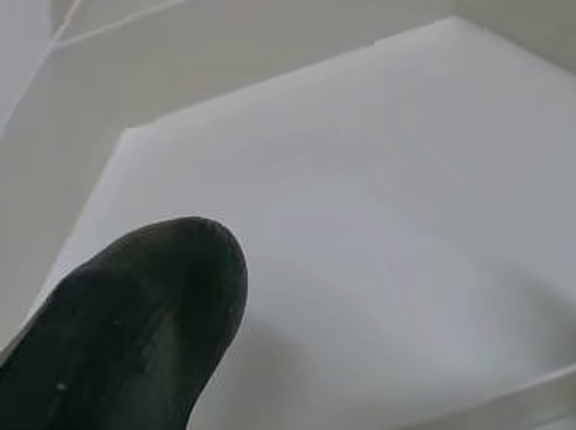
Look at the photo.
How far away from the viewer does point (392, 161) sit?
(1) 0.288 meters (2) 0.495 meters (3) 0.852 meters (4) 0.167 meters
(4) 0.167 meters
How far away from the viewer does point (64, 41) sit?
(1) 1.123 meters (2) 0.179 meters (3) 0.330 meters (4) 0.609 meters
(2) 0.179 meters
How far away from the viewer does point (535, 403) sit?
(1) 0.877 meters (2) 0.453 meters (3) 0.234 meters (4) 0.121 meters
(4) 0.121 meters
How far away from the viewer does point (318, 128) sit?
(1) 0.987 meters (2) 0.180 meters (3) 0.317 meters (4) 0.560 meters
(2) 0.180 meters
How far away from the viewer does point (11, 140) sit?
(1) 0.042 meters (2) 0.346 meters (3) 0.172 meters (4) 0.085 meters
(3) 0.172 meters
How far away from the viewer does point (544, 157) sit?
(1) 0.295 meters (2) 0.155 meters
(2) 0.155 meters
